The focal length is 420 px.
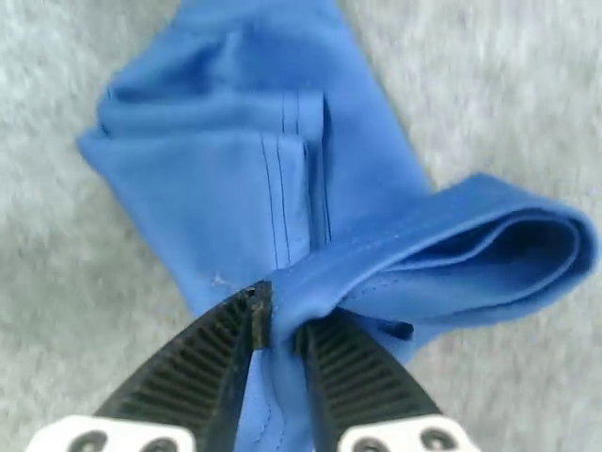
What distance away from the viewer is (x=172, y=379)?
0.293 feet

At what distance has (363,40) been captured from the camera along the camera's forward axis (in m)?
0.191

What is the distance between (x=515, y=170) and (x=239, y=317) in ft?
0.539

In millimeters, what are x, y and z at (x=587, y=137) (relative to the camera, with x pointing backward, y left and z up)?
(-210, -137, 44)

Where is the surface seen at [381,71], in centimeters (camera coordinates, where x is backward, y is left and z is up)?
(-19.5, -3.3, 7.1)

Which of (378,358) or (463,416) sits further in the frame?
(463,416)

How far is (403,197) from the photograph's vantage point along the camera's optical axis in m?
0.191

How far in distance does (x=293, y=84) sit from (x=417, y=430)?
5.59 inches

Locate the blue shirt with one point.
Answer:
(283, 169)

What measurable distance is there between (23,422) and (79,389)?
0.125ft

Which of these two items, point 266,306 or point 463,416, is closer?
point 266,306

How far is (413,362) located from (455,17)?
0.175 meters

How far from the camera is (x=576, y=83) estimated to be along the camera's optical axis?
0.203 m

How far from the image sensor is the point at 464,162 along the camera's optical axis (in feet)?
0.686

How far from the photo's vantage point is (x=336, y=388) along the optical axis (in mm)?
91

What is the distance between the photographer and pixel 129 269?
21.0 centimetres

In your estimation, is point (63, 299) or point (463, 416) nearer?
point (63, 299)

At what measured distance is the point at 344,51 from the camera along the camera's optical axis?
17.6cm
